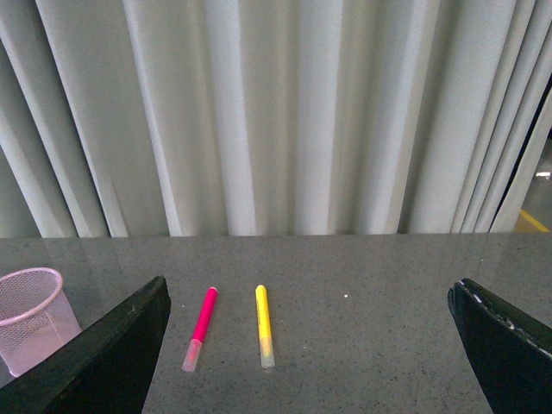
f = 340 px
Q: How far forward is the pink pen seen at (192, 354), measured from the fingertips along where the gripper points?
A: 0.197 meters
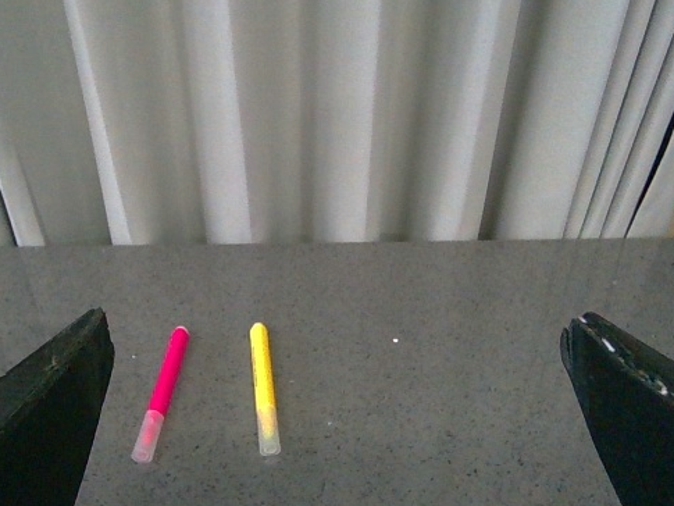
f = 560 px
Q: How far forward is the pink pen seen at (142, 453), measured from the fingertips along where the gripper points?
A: 0.183 meters
